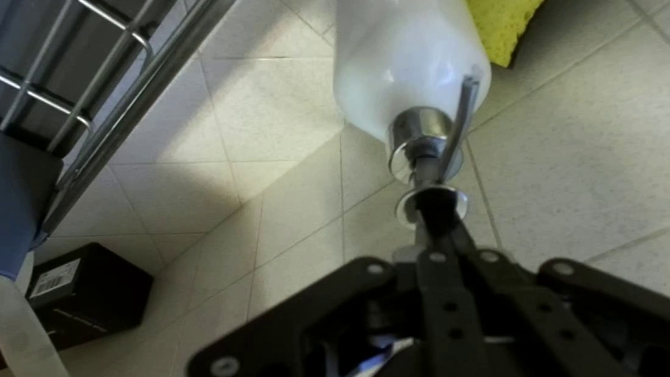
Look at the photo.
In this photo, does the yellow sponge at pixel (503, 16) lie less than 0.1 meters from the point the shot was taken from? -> no
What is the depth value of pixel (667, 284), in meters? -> In camera coordinates, pixel (667, 284) has a depth of 0.162 meters.
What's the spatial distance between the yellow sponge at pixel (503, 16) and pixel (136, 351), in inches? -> The vector from the yellow sponge at pixel (503, 16) to pixel (136, 351) has a length of 19.2 inches.
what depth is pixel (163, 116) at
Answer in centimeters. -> Pixel (163, 116) is at a depth of 37.9 centimeters.
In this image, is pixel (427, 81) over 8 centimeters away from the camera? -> yes
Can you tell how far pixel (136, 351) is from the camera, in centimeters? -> Pixel (136, 351) is at a depth of 49.8 centimeters.
